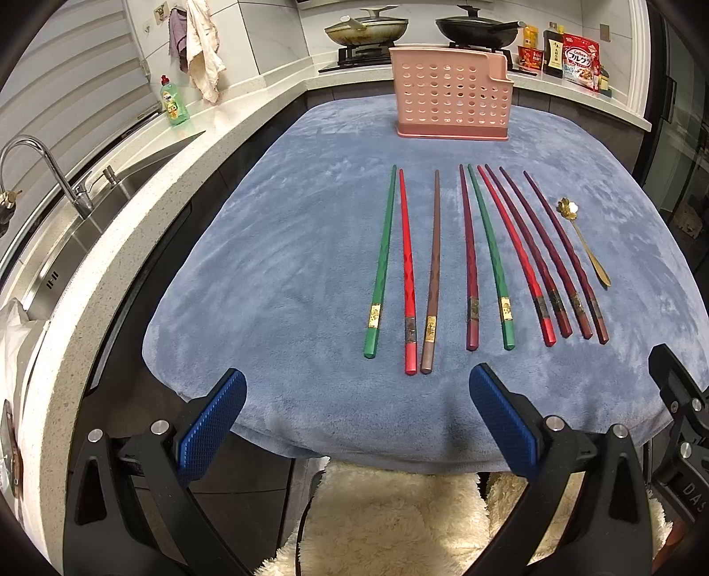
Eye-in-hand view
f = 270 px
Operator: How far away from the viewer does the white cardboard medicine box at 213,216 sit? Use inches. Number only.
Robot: not visible
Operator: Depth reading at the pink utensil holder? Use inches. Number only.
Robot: 12.2
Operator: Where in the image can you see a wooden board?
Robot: can't see any wooden board
